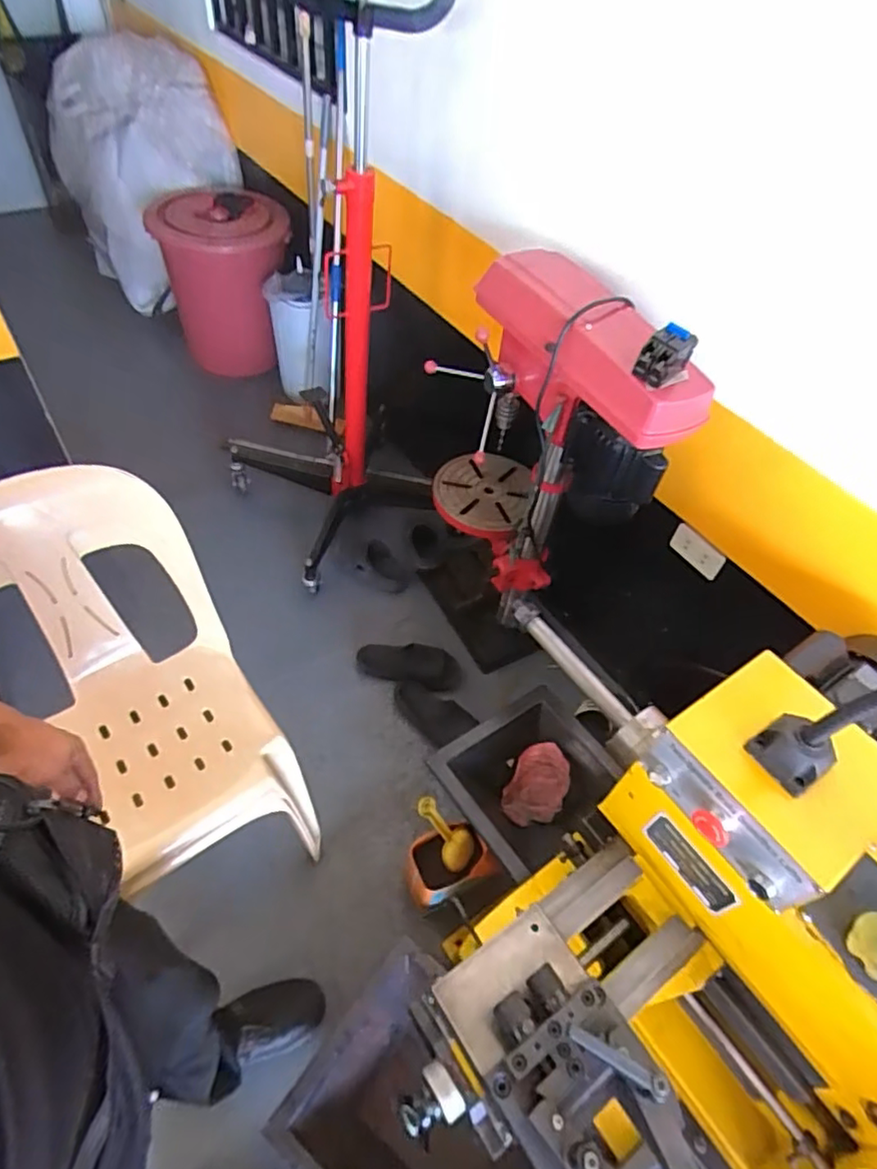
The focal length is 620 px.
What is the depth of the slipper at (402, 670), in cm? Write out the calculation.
Opposite edges: (357, 652), (461, 675)
Real span parallel to the image plane ≈ 28.6 cm
Span in the image = sqrt((461 - 357)^2 + (675 - 652)^2) = 107 px
Depth = focal length * real span / span in the image = 620 * 28.6 / 107 = 165.7 cm
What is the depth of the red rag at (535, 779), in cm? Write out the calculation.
Opposite edges: (536, 743), (535, 824)
Real span parallel to the image plane ≈ 15.3 cm
Span in the image = sqrt((536 - 535)^2 + (824 - 743)^2) = 81 px
Depth = focal length * real span / span in the image = 620 * 15.3 / 81 = 117.1 cm
